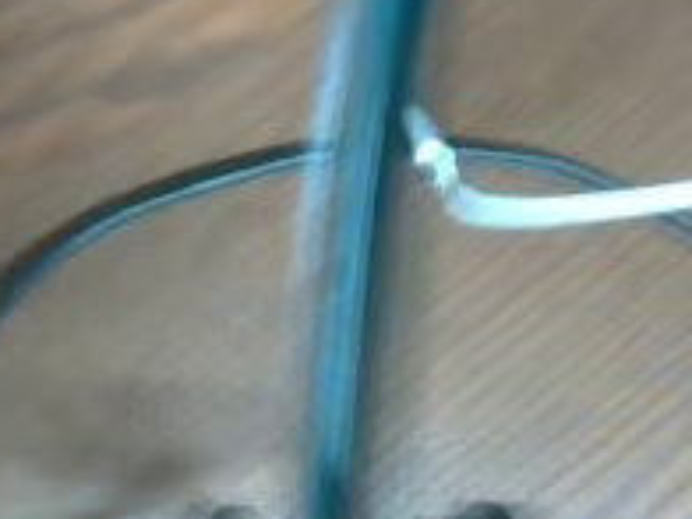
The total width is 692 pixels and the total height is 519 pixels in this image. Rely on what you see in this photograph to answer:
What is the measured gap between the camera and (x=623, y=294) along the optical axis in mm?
293

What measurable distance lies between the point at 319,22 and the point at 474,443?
11.0 centimetres

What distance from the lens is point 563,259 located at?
0.955 feet

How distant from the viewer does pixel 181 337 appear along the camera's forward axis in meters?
0.266

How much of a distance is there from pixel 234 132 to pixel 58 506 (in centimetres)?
9.4

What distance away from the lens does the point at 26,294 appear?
26.0 cm

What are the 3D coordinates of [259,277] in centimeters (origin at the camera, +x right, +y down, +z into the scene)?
(-2.0, 0.4, 27.2)

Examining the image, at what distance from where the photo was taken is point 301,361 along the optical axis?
0.889 feet

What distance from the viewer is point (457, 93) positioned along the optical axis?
291 mm

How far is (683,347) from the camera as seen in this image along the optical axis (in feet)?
0.968

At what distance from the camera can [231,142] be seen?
0.276m

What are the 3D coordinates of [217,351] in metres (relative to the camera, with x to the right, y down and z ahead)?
(-0.029, 0.021, 0.268)

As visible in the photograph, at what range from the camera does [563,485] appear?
282 millimetres

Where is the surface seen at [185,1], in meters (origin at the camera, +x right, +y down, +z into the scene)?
(-0.039, -0.064, 0.279)
